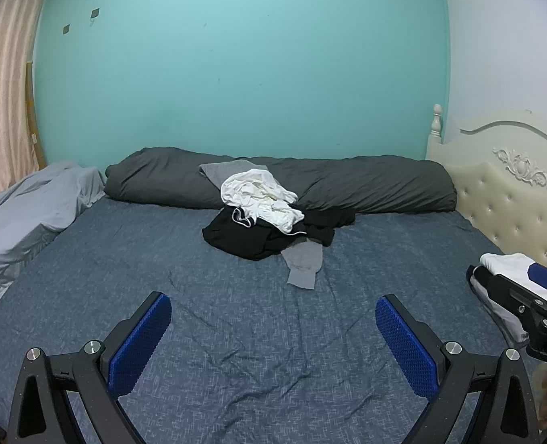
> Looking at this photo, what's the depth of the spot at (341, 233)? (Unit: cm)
95.3
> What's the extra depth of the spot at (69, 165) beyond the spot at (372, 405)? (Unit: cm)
77.5
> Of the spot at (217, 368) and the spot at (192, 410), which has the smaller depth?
spot at (192, 410)
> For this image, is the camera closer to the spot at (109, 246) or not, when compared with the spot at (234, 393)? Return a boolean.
false
